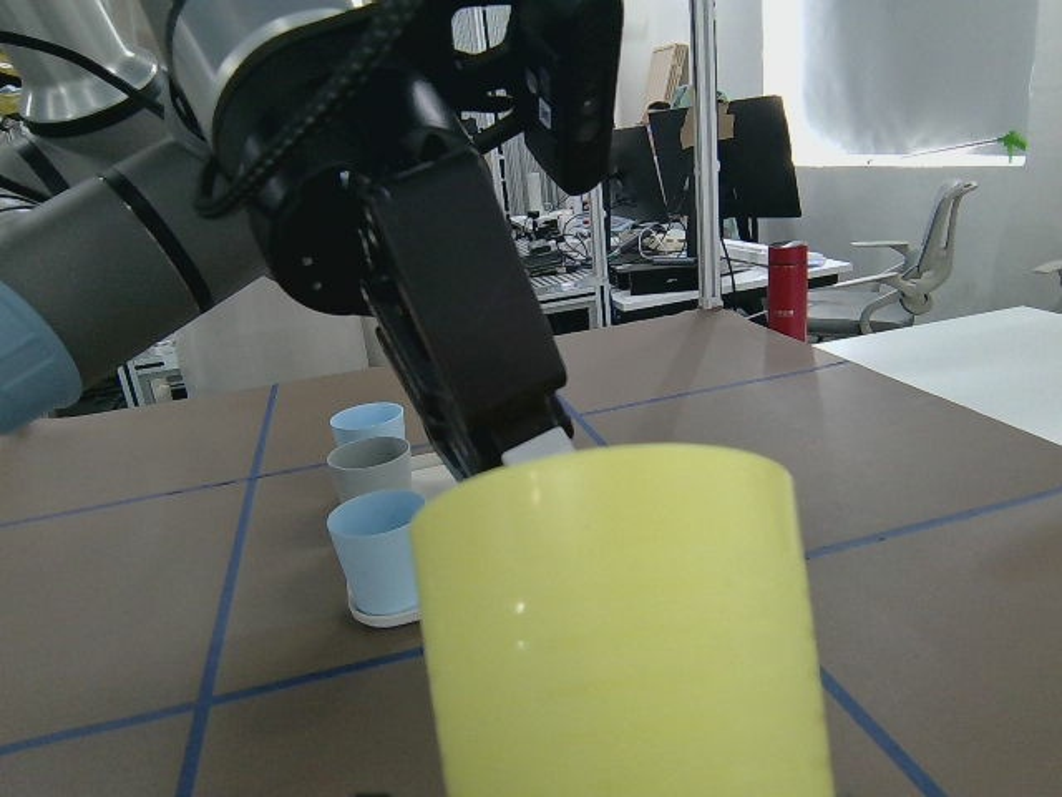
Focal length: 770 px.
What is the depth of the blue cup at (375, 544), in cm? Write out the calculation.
Physical span ≈ 9.5 cm
Opposite edges: (375, 492), (375, 615)
Apparent span = 615 − 492 = 123 px
Distance = focal length × physical span ÷ apparent span = 770 × 9.5 ÷ 123 = 59.5 cm
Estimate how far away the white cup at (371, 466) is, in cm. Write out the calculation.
Physical span ≈ 7.2 cm
Opposite edges: (331, 474), (411, 459)
Apparent span = √((411 − 331)² + (474 − 459)²) = 81 px
Distance = focal length × physical span ÷ apparent span = 770 × 7.2 ÷ 81 = 68.4 cm
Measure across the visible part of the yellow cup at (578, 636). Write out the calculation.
Physical span ≈ 8.6 cm
Opposite edges: (427, 654), (810, 611)
Apparent span = √((810 − 427)² + (654 − 611)²) = 385 px
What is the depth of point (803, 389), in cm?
97.9
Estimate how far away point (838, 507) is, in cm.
69.0
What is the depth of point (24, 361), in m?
0.313
